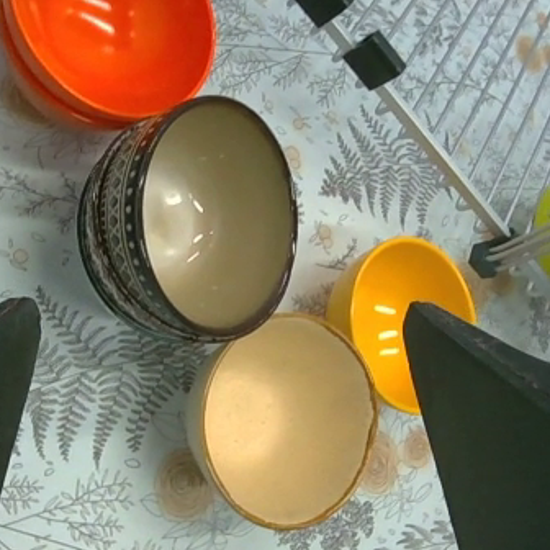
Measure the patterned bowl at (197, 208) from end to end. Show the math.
Real size ≈ 11.0 cm
Opposite edges: (160, 117), (246, 333)
Size in the image = √((246 - 160)² + (333 - 117)²) = 232 px
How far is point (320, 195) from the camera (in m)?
0.46
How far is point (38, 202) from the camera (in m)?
0.35
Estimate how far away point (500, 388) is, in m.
0.10
